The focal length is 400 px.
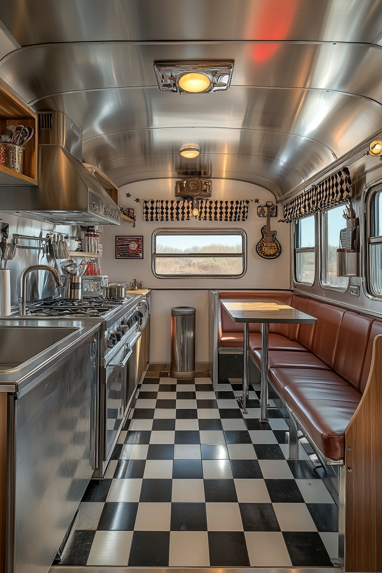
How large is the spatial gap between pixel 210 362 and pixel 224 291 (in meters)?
1.04

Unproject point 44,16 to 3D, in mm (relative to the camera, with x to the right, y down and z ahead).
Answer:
(-703, -1293, 1906)

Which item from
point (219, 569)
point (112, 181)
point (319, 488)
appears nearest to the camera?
point (219, 569)

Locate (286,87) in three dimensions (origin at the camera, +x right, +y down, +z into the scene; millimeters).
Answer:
(648, -1358, 2717)

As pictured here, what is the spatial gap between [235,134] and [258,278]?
2534 millimetres

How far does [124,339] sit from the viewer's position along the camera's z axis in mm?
3257

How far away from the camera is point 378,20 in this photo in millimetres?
1911

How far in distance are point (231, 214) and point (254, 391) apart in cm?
251

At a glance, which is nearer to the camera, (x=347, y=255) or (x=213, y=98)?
(x=213, y=98)

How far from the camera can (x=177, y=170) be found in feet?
17.6

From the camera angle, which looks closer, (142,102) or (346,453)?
(346,453)

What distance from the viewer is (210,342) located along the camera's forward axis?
553cm

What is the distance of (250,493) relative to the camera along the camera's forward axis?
2516 mm

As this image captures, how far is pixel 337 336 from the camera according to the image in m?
3.55

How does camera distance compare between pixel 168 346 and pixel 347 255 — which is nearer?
pixel 347 255

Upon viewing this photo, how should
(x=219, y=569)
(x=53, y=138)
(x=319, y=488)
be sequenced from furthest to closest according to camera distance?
(x=53, y=138), (x=319, y=488), (x=219, y=569)

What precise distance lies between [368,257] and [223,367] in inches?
90.6

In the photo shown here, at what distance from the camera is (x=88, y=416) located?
2374mm

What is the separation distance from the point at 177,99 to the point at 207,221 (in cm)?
293

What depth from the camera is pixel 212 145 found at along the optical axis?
4.22 m

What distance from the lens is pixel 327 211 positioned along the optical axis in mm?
4375

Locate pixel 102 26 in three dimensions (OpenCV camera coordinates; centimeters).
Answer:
(-45, -132, 202)

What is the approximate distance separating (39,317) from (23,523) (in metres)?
1.41
